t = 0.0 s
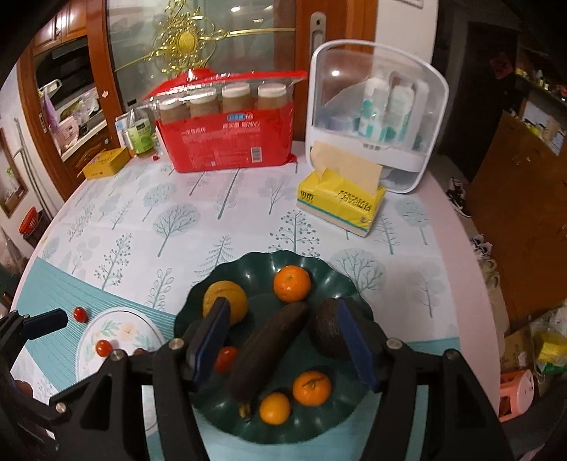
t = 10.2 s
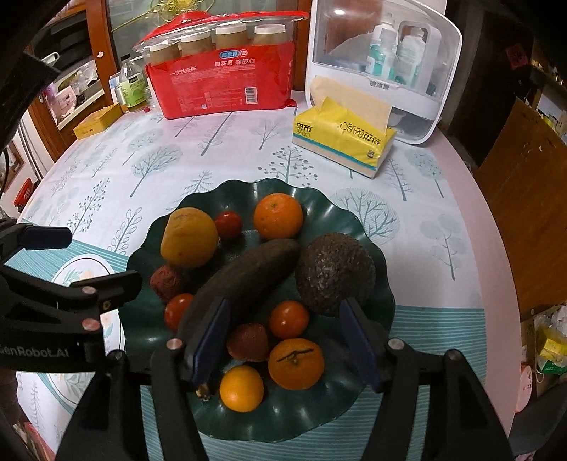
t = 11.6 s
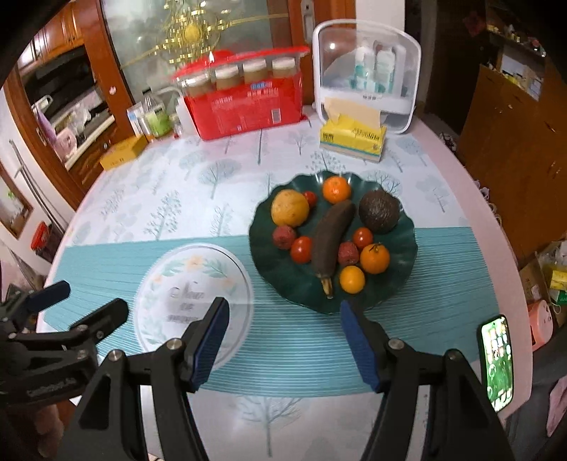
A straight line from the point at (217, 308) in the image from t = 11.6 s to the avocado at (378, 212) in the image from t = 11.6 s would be 23.8cm long.
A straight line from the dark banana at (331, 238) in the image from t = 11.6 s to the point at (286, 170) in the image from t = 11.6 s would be 21.0cm long.
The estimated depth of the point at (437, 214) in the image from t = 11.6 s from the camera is 31.6cm.
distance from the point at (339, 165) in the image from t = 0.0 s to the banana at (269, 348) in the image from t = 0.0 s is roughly 28.8cm
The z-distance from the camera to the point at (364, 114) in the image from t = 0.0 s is 34.5cm.
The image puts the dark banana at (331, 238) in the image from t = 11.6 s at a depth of 25.4cm.
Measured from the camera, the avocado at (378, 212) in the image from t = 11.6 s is 26.6cm away.
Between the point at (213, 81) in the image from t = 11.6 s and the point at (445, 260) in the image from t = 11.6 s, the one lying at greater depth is the point at (213, 81) in the image from t = 11.6 s.
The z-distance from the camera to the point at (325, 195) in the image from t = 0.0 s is 33.0cm.
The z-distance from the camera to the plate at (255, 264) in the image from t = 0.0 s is 28.3cm.
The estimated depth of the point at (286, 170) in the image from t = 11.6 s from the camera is 40.5cm.
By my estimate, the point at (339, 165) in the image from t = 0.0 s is 33.3cm from the camera.
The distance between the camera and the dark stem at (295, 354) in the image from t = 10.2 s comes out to 12.6cm.
